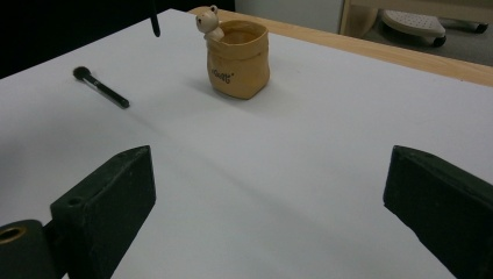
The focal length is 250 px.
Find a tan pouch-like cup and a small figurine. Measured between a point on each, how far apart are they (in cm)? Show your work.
Tan pouch-like cup: at (238, 70), depth: about 30.4 cm
Small figurine: at (207, 20), depth: about 28.7 cm
Offset in the image plane: about 6.4 cm
Depth offset = 30.4 - 28.7 = 1.7 cm
Total distance = sqrt(offset in the image plane^2 + depth offset^2) = sqrt(6.4^2 + 1.7^2) = 6.6 cm
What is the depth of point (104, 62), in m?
0.451
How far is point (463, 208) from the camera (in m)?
0.065
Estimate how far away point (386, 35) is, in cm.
171.1
